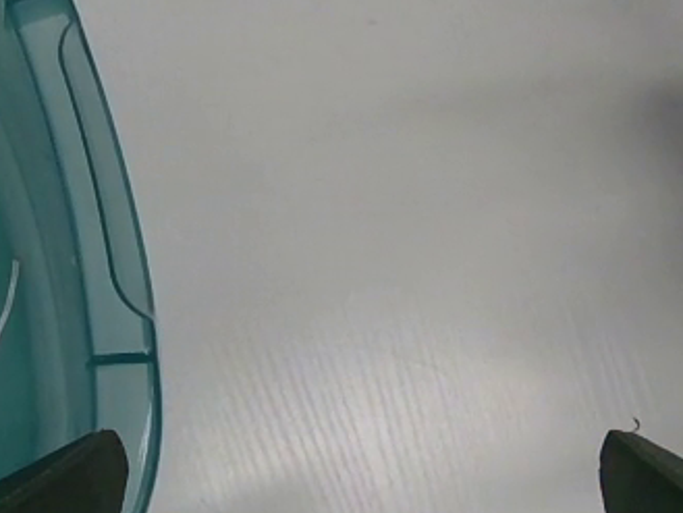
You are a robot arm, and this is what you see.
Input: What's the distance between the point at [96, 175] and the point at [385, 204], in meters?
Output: 0.131
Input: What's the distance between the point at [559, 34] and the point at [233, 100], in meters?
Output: 0.146
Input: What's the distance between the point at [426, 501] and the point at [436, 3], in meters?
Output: 0.203
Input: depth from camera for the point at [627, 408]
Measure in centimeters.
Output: 32.4
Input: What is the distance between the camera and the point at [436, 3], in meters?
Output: 0.351
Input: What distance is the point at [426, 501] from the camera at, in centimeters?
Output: 29.6
